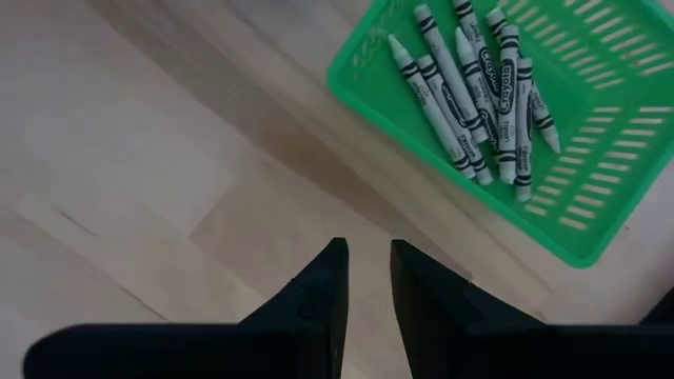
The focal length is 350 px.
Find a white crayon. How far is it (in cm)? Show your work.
Position in the image: (408, 66)
Edge pixels: (390, 35), (470, 177)
Span in the image = sqrt((470 - 390)^2 + (177 - 35)^2) = 163 px
Actual span ≈ 9.1 cm
Depth = focal length * actual span / span in the image = 350 * 9.1 / 163 = 19.5 cm
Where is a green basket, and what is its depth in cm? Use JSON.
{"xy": [597, 42], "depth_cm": 17.6}
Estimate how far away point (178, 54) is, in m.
0.185
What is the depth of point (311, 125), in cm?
19.7
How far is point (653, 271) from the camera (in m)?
0.233
